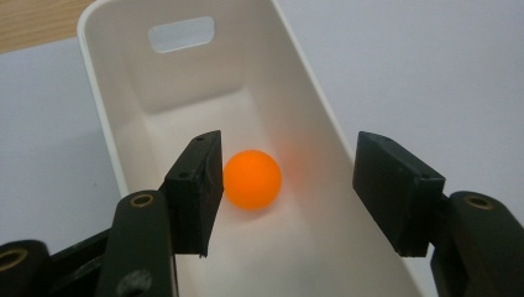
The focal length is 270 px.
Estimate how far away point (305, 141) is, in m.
0.156
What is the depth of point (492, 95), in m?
0.269
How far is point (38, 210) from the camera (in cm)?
18.6
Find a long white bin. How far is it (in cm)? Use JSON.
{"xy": [291, 87], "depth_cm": 15.0}
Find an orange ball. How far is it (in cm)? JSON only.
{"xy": [251, 180], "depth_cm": 18.0}
